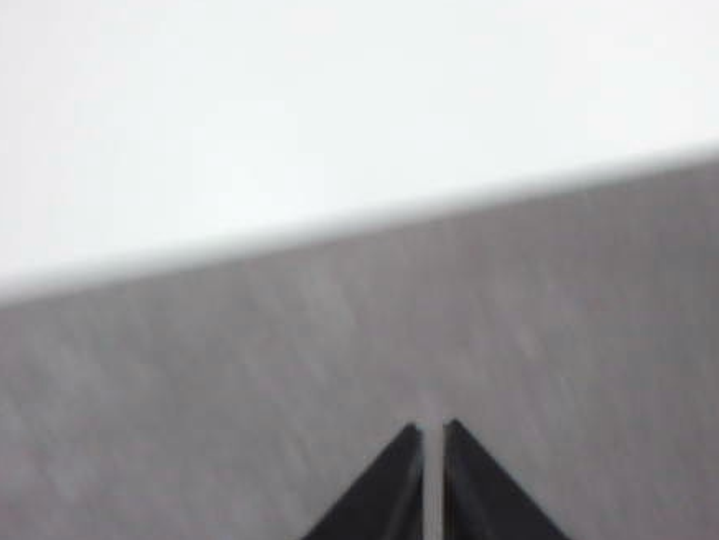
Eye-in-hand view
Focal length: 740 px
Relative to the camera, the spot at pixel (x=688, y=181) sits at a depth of 0.692 m.
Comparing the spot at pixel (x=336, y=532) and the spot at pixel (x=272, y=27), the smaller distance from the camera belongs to the spot at pixel (x=336, y=532).
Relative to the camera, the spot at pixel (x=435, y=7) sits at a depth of 0.671 m.
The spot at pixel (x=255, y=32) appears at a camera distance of 0.696 m.
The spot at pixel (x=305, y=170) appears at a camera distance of 0.755 m.
